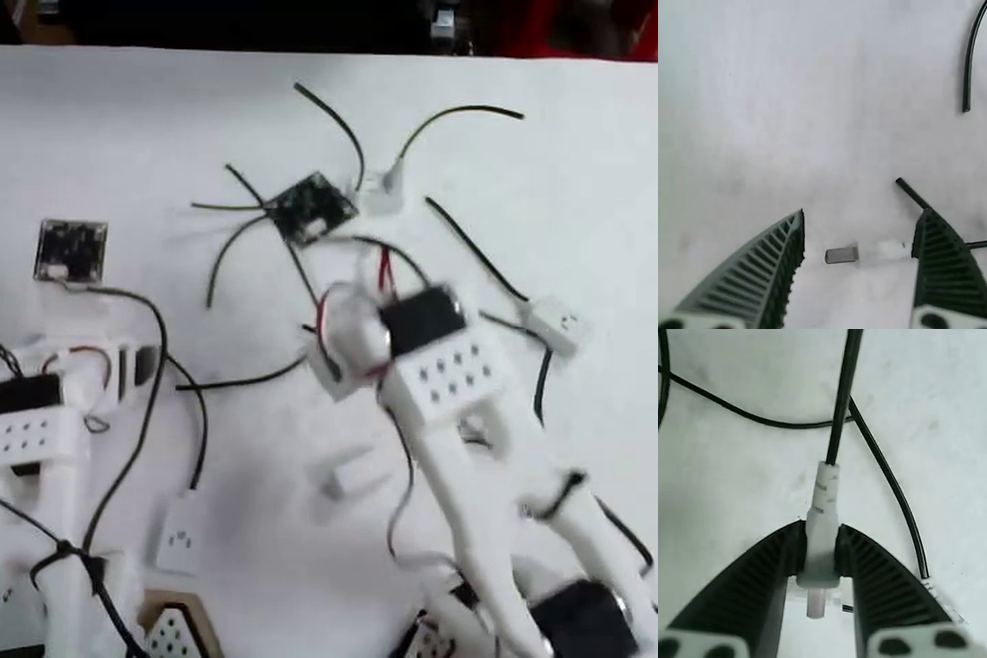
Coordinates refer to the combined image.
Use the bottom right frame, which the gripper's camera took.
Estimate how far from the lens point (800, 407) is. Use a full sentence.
Point (800, 407) sits 0.198 meters from the camera.

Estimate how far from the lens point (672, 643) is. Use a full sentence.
Point (672, 643) sits 0.075 meters from the camera.

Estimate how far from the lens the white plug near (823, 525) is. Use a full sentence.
The white plug near (823, 525) sits 0.125 meters from the camera.

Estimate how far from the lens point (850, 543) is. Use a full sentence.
Point (850, 543) sits 0.123 meters from the camera.

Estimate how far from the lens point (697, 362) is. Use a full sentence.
Point (697, 362) sits 0.194 meters from the camera.

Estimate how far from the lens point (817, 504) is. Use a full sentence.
Point (817, 504) sits 0.123 meters from the camera.

